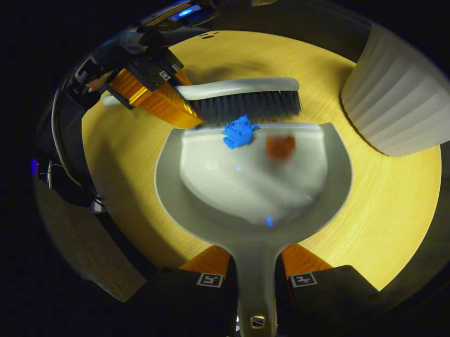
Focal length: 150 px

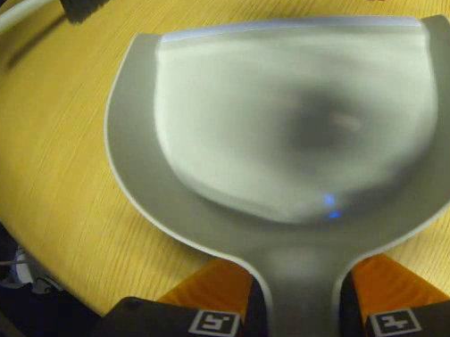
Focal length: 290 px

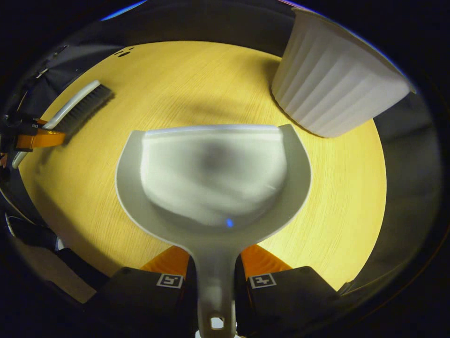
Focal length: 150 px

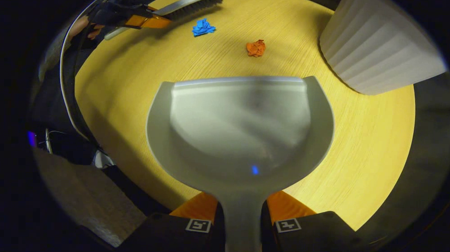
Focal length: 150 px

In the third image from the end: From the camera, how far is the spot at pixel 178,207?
15.0 centimetres.
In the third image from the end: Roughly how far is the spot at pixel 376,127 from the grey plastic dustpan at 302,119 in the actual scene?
4.4 centimetres.
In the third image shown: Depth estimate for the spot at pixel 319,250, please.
18.7 centimetres.
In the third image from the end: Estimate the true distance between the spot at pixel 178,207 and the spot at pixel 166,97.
8.4 centimetres.
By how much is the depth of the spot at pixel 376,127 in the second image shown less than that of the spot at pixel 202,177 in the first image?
4.5 centimetres.
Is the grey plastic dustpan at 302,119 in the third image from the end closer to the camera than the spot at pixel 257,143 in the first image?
Yes.
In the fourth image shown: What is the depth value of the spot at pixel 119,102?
25.5 centimetres.
